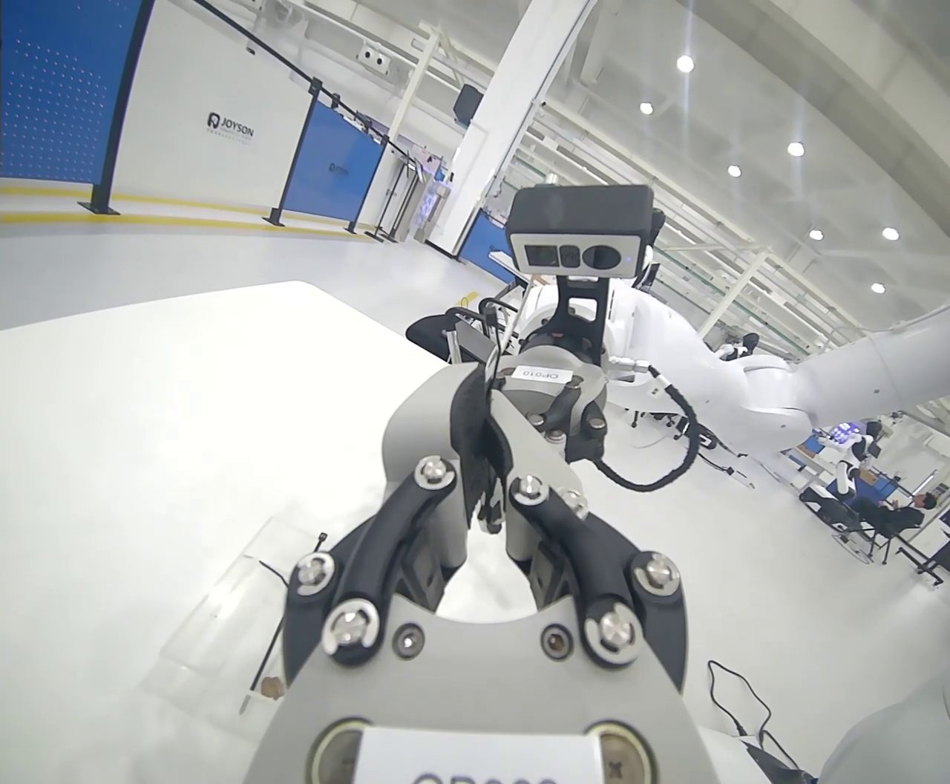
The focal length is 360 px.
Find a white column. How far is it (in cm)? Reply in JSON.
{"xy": [545, 33], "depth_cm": 395.0}
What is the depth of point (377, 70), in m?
4.409
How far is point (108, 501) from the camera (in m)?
0.214
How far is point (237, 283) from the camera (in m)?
1.822
